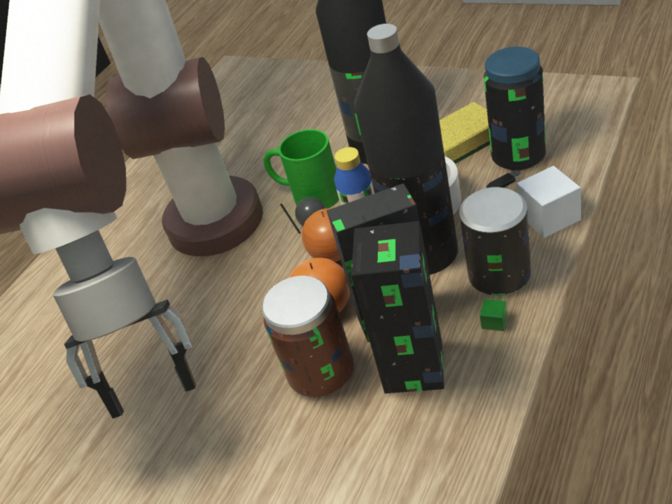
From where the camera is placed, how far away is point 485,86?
3.336 feet

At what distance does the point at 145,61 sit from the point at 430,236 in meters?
0.393

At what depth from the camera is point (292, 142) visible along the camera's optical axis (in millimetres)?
1098

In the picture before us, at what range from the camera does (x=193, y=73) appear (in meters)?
0.949

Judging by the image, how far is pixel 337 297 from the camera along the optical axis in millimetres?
918

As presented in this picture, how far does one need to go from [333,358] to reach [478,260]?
0.659ft

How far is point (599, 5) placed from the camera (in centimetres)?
255.2

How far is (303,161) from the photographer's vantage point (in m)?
1.045

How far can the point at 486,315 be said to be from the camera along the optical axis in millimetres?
875

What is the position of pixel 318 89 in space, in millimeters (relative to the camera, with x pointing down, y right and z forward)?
(-275, -29, 1339)

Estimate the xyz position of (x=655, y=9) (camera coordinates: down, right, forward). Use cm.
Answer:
(-75.7, 99.7, 246.4)

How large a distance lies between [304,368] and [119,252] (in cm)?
42.8

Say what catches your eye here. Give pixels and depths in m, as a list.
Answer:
- block (551, 201): 0.942 m
- box (398, 306): 0.758 m

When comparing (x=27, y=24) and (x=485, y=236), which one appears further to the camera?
(x=485, y=236)

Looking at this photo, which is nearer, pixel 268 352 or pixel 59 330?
pixel 268 352

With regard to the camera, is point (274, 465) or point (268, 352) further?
point (268, 352)

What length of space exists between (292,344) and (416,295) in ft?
0.476

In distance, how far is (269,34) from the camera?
2.893 metres
